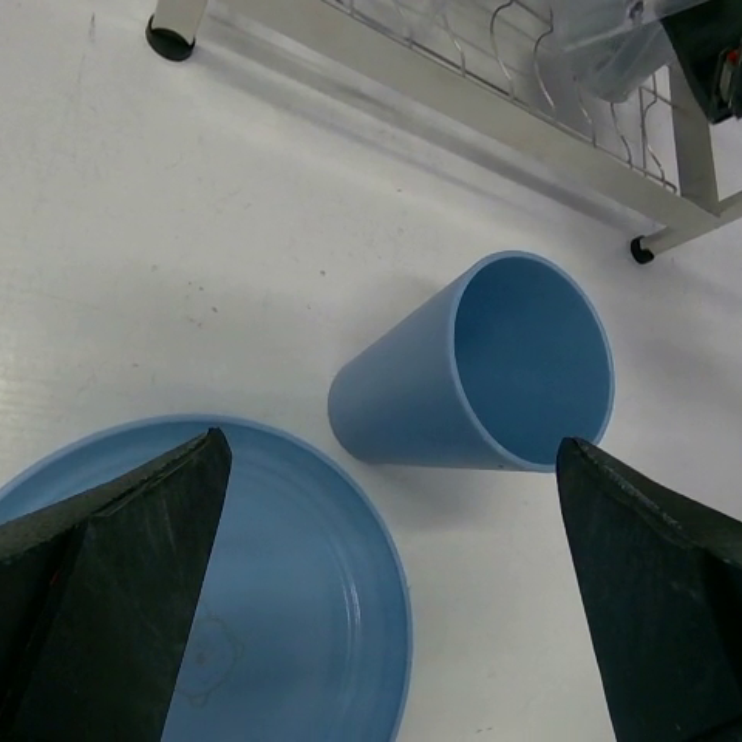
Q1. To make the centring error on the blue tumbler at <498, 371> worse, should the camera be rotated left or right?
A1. left

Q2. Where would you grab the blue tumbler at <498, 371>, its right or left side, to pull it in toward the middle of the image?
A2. left

